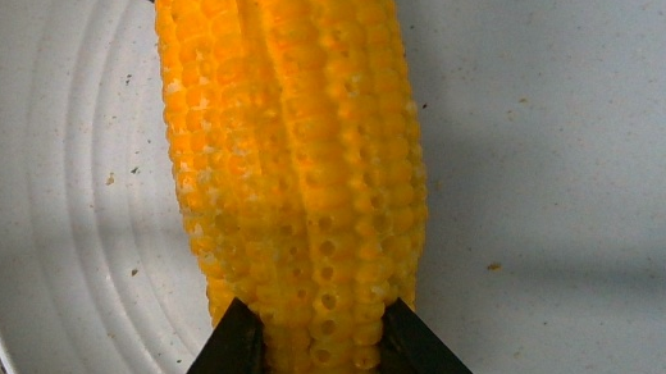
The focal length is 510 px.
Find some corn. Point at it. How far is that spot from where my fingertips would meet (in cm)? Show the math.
Where the fingertips would meet: pixel (298, 295), depth ~ 10.0 cm
Corn: pixel (290, 113), depth ~ 7.9 cm
Forward = object depth - fingertip depth = 7.9 - 10.0 = -2.1 cm
Right of the fingertips ~ -0.3 cm
Down from the fingertips ~ -3.3 cm
Straight-line distance = sqrt(forward**2 + right**2 + down**2) = sqrt((-2.1)**2 + (-0.3)**2 + (-3.3)**2) = 3.9 cm
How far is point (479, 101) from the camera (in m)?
0.115
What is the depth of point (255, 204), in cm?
8.1
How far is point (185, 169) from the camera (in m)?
0.089
